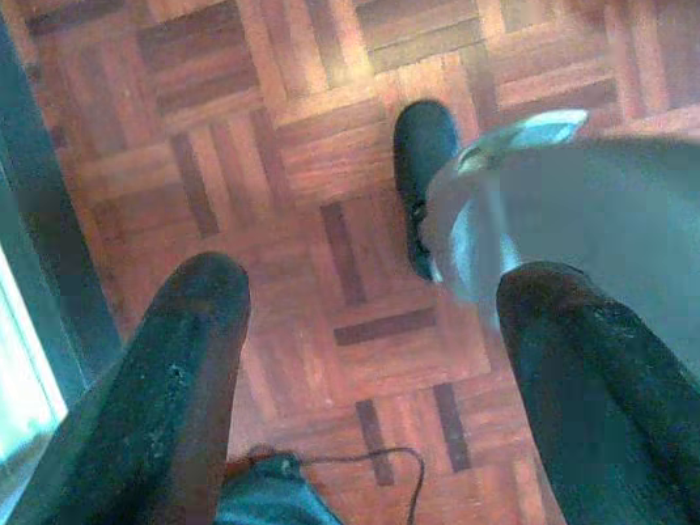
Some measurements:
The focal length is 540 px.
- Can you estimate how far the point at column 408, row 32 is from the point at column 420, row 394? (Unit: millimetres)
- 427 millimetres.
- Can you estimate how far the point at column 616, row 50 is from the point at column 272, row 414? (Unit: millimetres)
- 588 millimetres.
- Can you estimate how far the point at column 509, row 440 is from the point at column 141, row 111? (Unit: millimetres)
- 601 millimetres.
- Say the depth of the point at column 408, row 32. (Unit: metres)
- 0.565 metres.
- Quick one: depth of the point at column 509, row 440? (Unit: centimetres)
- 67.4 centimetres.
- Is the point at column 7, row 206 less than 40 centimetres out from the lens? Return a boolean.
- False
